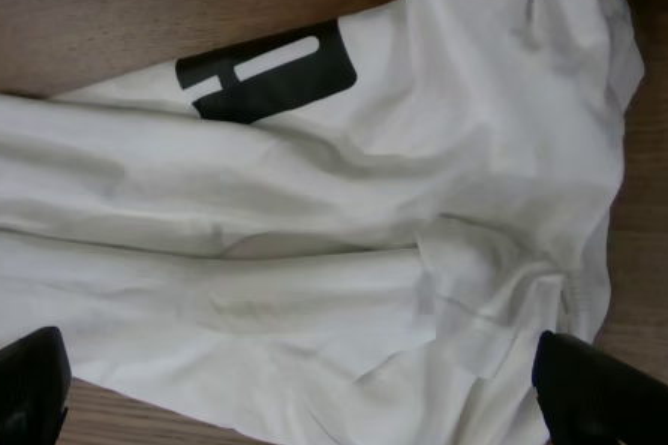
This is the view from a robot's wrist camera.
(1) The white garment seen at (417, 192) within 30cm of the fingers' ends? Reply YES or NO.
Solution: YES.
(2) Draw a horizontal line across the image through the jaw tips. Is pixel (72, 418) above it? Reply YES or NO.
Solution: NO.
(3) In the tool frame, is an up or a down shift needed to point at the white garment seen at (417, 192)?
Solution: Down.
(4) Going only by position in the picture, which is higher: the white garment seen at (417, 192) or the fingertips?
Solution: The white garment seen at (417, 192).
